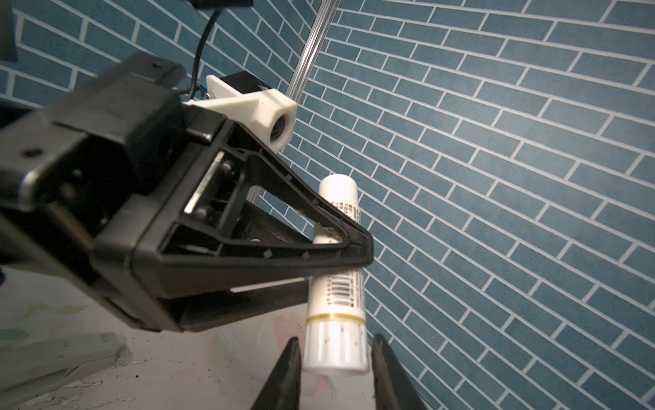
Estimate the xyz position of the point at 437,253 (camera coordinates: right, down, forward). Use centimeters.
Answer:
(24.0, 8.3, 53.2)

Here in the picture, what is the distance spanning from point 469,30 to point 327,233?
0.655 meters

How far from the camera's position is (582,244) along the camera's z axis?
0.410m

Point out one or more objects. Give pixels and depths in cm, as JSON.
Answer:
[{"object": "stick", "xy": [337, 301], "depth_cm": 9.0}]

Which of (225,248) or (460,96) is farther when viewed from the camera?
(460,96)

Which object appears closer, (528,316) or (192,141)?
(192,141)

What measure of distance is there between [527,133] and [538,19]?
0.215 meters

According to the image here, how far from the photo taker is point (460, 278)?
0.506 m

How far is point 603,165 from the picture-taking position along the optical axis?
0.403m

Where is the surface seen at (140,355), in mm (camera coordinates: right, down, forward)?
(-260, 177, 310)

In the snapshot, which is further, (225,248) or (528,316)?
(528,316)

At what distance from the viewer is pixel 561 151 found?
43.2cm

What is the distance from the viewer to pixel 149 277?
61mm

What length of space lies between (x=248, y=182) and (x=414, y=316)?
22.14 inches

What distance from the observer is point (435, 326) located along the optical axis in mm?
526

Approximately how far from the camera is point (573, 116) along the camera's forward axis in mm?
426

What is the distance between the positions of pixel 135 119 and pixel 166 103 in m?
0.012

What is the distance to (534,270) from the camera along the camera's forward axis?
442 mm
